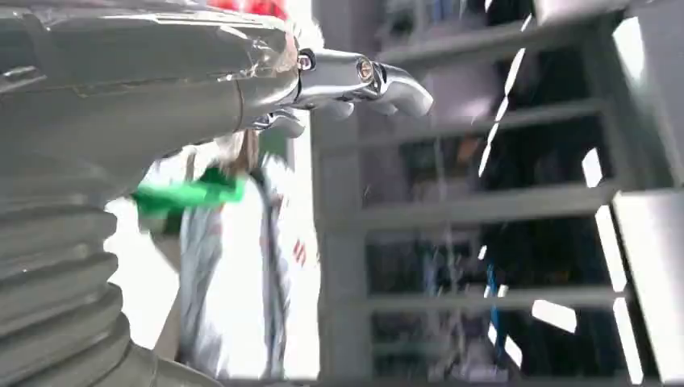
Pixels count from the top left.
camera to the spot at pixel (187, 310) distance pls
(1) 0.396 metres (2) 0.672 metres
(1) 0.396 metres
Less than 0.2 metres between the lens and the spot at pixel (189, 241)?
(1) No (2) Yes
(1) No
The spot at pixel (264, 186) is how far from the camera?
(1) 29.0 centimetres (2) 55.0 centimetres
(2) 55.0 centimetres
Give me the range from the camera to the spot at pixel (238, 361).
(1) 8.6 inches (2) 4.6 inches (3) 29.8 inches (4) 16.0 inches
(4) 16.0 inches
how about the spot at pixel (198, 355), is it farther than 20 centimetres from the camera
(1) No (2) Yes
(2) Yes
